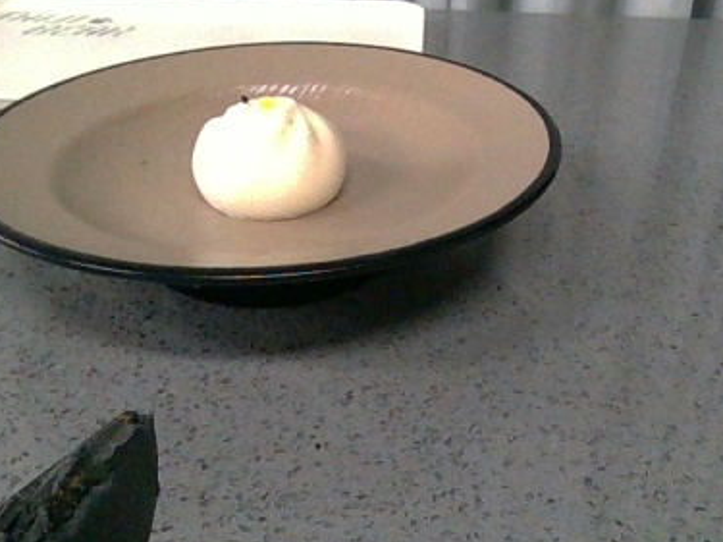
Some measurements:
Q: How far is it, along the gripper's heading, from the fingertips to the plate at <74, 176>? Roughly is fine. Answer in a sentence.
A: The approach-axis offset between the TCP and the plate at <74, 176> is 20 centimeters.
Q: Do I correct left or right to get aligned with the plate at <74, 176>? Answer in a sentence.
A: Measured against the claw, the plate at <74, 176> lies left.
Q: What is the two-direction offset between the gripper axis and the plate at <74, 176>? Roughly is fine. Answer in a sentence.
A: In the gripper's own frame, pointing the fingers straight at the plate at <74, 176> calls for a shift of 13 centimeters to the left and 5 centimeters down.
